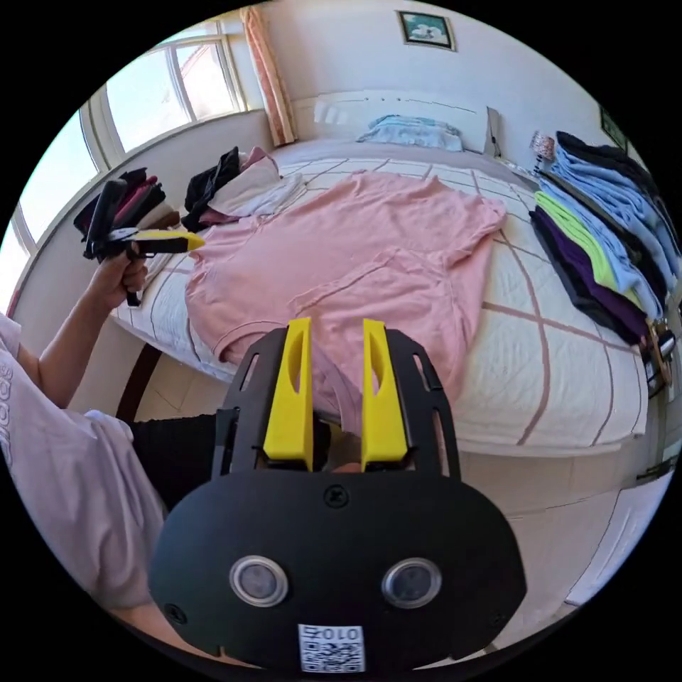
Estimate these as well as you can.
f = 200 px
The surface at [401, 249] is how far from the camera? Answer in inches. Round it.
11
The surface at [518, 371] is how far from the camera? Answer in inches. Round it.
7
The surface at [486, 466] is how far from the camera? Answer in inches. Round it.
23
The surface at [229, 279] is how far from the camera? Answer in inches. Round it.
12
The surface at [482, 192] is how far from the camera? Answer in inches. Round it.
17
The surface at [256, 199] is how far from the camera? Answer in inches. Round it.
17
